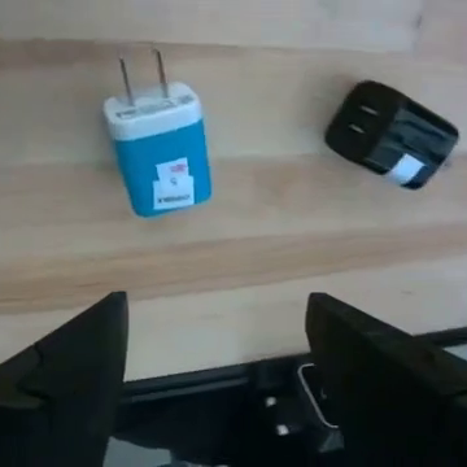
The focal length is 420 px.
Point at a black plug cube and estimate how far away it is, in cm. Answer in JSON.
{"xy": [391, 117], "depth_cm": 16.2}
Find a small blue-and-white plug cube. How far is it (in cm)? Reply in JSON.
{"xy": [157, 153], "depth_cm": 14.3}
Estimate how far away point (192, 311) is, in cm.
23.5
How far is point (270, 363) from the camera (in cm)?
27.3
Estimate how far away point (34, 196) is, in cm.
17.6
